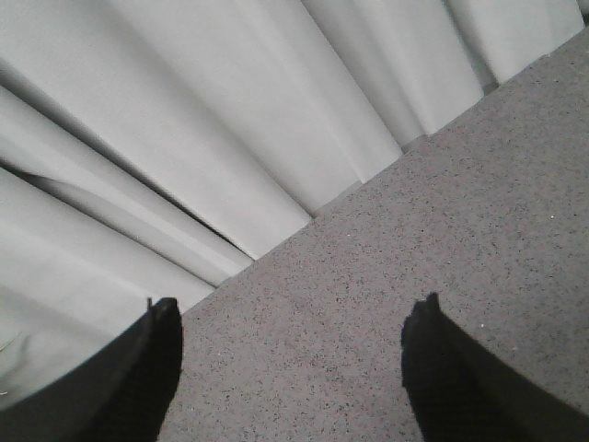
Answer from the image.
Q1. How far into the scene is pixel x=275, y=175, counting from the camera (cm)? Digits only.
A1. 61.4

Q2. Pixel x=563, y=330 and pixel x=420, y=111: which of them is farther from the lens?
A2. pixel x=420, y=111

Q3. Can you measure pixel x=563, y=330 to pixel x=109, y=379 (cm)? Digits only.
A3. 45.4

Q4. Please determine whether pixel x=101, y=157 is closer to the camera than pixel x=385, y=89. Yes or no?
A4. yes

Q5. Pixel x=109, y=379 vs pixel x=366, y=252: is the first one farther from the camera? Yes or no?
A5. no

